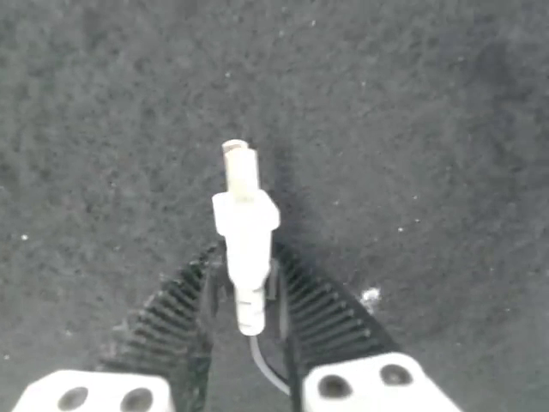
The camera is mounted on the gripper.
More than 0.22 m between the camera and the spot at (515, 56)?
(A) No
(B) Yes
(A)
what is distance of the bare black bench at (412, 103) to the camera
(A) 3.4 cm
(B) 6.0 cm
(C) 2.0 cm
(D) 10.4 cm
(D)
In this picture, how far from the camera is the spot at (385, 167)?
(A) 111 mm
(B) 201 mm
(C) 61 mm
(A)
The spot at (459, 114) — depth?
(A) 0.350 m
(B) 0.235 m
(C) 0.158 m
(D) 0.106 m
(D)
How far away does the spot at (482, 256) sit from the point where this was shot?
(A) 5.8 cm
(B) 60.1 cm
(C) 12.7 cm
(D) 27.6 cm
(C)
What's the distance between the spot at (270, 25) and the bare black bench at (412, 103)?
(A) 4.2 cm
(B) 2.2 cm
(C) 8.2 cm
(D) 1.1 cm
(A)
